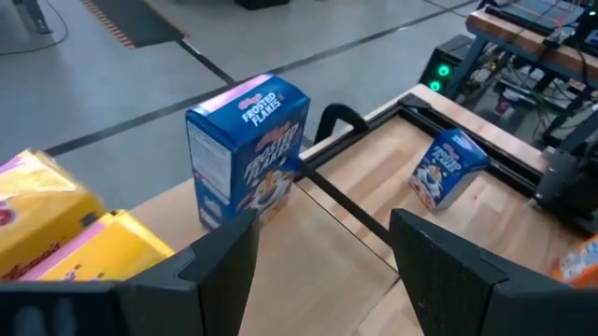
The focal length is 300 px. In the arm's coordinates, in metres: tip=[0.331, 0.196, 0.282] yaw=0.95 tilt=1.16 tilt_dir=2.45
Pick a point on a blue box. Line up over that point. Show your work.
Blue box: pixel (248, 153)
Where the gripper would land: below the picture
Offset right in the picture ≈ -0.036 m
Offset up in the picture ≈ 0.069 m
Picture right, in the arm's axes = (cos(yaw), sin(yaw)) = (cos(0.95), sin(0.95)) = (0.582, 0.813)
Picture up, in the arm's axes = (-sin(yaw), cos(yaw)) = (-0.813, 0.582)
Move = offset right × picture right + offset up × picture up = -0.036 × (0.582, 0.813) + 0.069 × (-0.813, 0.582) = (-0.077, 0.011) m
New position = tip + move = (0.331, 0.196) + (-0.077, 0.011) = (0.254, 0.207) m
Length of the move = √((-0.077)² + 0.011²) = 0.078 m
Lined up to begin with (within 0.02 m)? 0.078 ≥ 0.02, so no
